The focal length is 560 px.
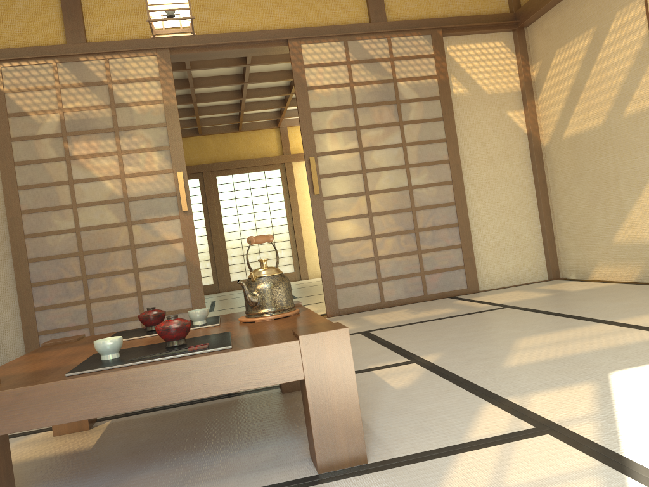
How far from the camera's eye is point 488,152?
4923 millimetres

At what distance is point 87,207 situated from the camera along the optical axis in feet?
13.9

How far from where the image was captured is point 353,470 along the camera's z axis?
140 centimetres

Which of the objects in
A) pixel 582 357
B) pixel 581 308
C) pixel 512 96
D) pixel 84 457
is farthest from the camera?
pixel 512 96

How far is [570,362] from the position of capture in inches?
83.3

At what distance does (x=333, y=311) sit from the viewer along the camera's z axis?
14.8ft

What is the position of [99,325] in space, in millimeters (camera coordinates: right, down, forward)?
(-1684, 615, 4212)

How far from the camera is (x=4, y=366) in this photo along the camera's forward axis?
1692 millimetres

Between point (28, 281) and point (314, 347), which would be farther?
point (28, 281)

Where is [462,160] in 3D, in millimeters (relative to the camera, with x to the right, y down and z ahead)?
(1201, -723, 4876)

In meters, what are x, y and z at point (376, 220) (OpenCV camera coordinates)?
(0.43, -0.19, 4.62)

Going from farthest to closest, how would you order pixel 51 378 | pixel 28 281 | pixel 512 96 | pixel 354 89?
pixel 512 96 → pixel 354 89 → pixel 28 281 → pixel 51 378

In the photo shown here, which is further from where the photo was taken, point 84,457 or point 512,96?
point 512,96

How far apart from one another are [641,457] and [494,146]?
3.99 meters

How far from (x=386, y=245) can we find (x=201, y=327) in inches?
112

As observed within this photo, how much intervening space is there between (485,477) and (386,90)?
152 inches

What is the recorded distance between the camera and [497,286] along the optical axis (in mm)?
4899

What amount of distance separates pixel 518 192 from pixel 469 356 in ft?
9.48

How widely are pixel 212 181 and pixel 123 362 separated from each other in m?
9.15

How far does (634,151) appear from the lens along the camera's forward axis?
3912 millimetres

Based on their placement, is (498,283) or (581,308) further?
(498,283)

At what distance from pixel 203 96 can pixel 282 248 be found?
3.38 m

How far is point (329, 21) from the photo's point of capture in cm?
471
